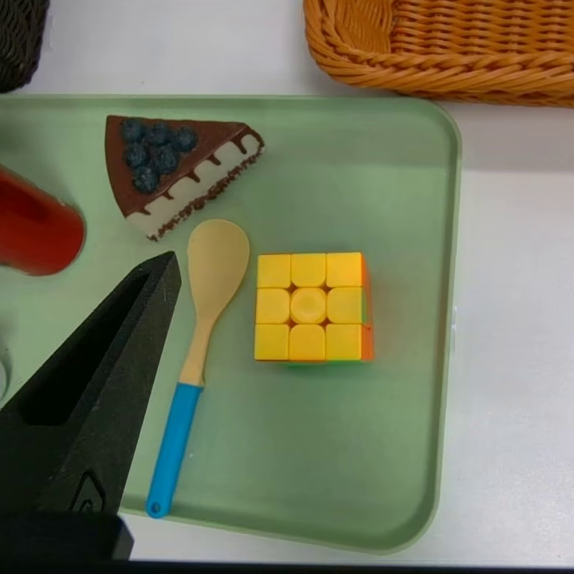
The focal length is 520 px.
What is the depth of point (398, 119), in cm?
33.1
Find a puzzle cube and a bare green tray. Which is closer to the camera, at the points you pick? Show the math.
Puzzle cube: at (315, 325), depth ≈ 26.1 cm
Bare green tray: at (312, 467), depth ≈ 30.3 cm
Depths: 26.1 < 30.3
Closer: puzzle cube
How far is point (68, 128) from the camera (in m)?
0.37
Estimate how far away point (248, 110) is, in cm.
35.1
